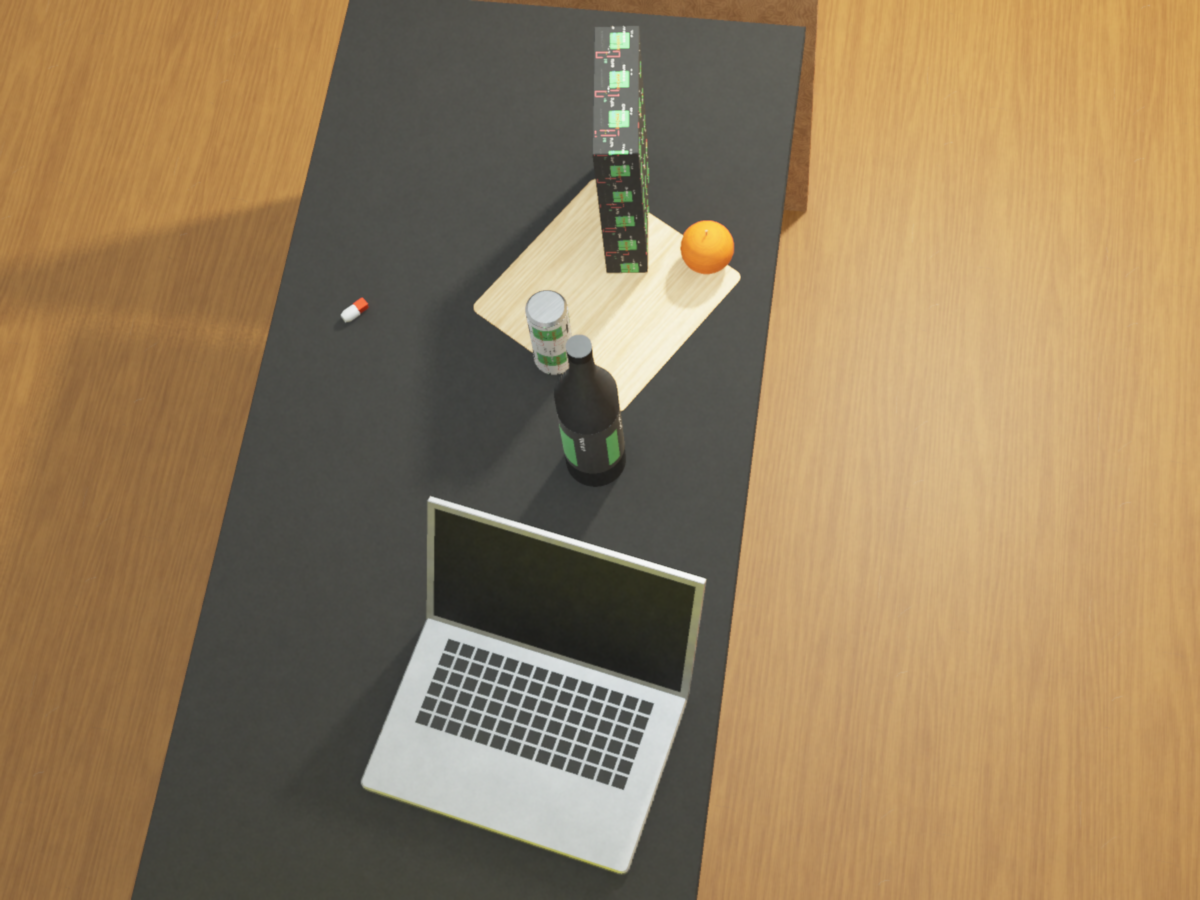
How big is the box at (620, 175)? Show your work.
Actual size ≈ 32.9 cm
Endpoints: (620, 26), (620, 272)
Size in the image = 272 − 26 = 246 px
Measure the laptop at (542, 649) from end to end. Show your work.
Actual size ≈ 35.7 cm
Endpoints: (489, 830), (575, 540)
Size in the image = √((575 − 489)² + (830 − 540)²) = 302 px
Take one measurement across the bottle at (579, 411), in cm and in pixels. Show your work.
Actual size ≈ 7.4 cm
Endpoints: (557, 414), (619, 406)
Size in the image = √((619 − 557)² + (414 − 406)²) = 63 px
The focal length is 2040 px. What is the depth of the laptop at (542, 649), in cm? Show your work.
Depth = focal length × actual size ÷ size in the image = 2040 × 35.7 ÷ 302 = 241.2 cm
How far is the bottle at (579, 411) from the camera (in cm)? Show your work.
Depth = focal length × actual size ÷ size in the image = 2040 × 7.4 ÷ 63 = 239.6 cm
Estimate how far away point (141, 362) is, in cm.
337.8
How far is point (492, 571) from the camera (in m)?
2.38
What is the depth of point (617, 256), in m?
2.64
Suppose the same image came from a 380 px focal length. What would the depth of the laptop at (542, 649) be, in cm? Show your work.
Depth = focal length × actual size ÷ size in the image = 380 × 35.7 ÷ 302 = 44.9 cm
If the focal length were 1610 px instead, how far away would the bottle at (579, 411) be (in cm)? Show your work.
Depth = focal length × actual size ÷ size in the image = 1610 × 7.4 ÷ 63 = 189.1 cm
